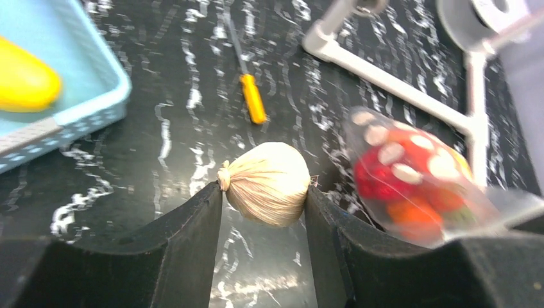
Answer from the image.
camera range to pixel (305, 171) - 135 millimetres.
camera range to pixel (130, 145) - 313 millimetres.
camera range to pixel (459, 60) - 590 millimetres.
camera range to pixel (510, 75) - 684 millimetres.
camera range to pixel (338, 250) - 78 millimetres.
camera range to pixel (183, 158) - 331 millimetres.
